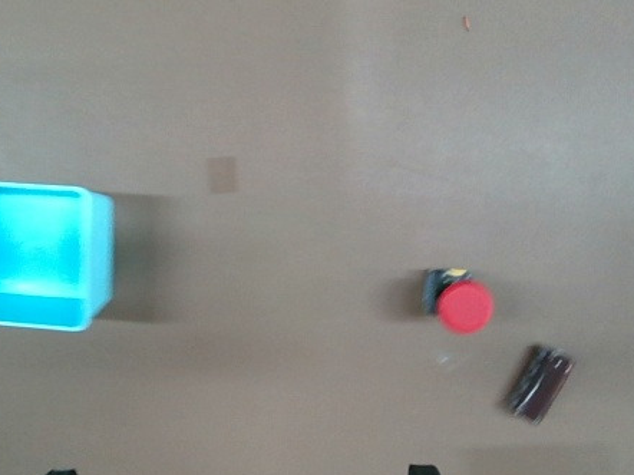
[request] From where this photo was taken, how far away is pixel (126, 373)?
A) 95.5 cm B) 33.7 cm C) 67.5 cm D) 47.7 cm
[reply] D
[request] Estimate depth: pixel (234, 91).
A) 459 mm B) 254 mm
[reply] A
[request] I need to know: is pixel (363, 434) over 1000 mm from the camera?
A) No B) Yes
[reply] A
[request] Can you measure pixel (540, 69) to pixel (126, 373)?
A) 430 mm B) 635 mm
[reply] A
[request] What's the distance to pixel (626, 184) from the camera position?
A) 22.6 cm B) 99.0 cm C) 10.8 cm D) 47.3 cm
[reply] D
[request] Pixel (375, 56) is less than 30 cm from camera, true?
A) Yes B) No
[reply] B
